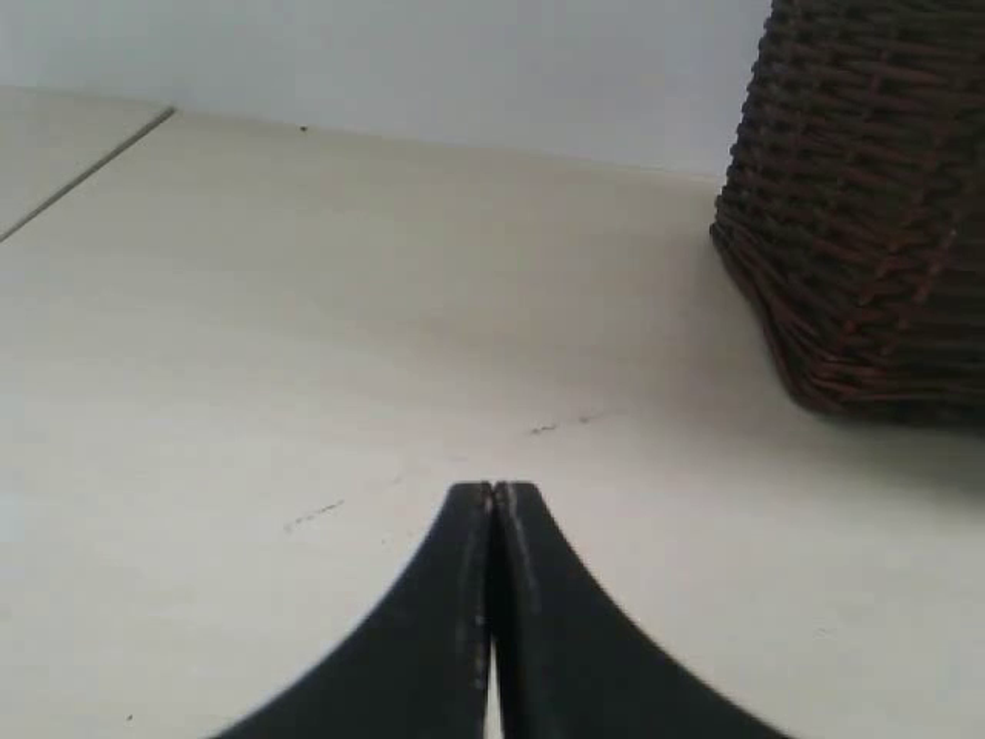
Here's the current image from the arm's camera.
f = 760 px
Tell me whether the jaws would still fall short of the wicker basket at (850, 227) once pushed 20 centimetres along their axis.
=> Yes.
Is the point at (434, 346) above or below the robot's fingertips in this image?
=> In the image, the point at (434, 346) is above the robot's fingertips.
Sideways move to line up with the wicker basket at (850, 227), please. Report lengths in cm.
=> It's 18.7 centimetres right.
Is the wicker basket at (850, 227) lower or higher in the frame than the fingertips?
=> In the frame, the wicker basket at (850, 227) appears higher than the fingertips.
